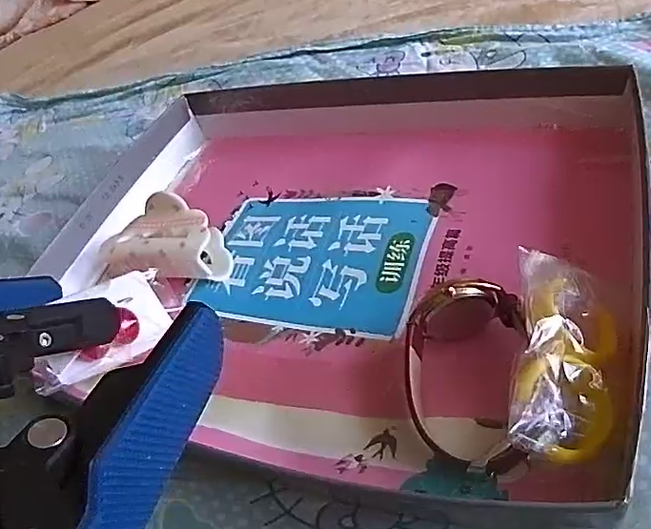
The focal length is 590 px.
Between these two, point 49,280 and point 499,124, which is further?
point 499,124

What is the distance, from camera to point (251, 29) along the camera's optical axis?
53.4 cm

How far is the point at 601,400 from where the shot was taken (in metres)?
0.168

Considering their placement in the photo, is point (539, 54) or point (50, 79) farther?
point (50, 79)

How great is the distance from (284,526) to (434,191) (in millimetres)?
180

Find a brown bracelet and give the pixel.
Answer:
[453,377]

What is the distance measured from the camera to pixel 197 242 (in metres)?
0.287

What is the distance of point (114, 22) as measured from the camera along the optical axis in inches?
28.69

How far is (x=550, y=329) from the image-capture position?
178 mm

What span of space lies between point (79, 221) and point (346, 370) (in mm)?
193

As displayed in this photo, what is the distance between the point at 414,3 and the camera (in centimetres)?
46.3

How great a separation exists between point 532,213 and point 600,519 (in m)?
0.159

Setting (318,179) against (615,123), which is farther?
(318,179)

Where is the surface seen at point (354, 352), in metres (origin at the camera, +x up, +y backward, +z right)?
(-0.037, -0.245, 0.011)

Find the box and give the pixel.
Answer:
(639, 292)

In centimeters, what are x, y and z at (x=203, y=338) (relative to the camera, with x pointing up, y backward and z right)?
(-1.5, -11.4, -2.4)

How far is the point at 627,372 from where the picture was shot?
0.179 metres

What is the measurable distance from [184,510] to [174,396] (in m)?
0.145

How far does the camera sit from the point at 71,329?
0.685 ft
